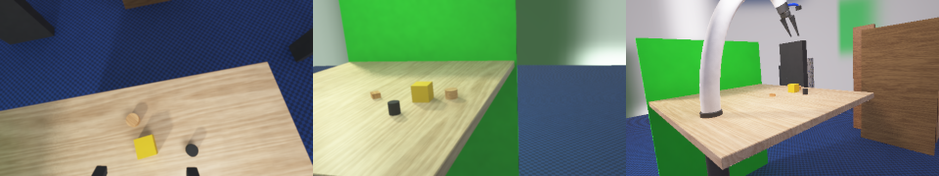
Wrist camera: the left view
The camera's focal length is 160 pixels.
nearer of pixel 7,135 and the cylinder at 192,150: the cylinder at 192,150
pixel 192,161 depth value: 44.5 centimetres
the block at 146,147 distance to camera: 41.8 centimetres
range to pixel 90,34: 164.3 centimetres
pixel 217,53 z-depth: 145.7 centimetres
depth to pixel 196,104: 49.4 centimetres
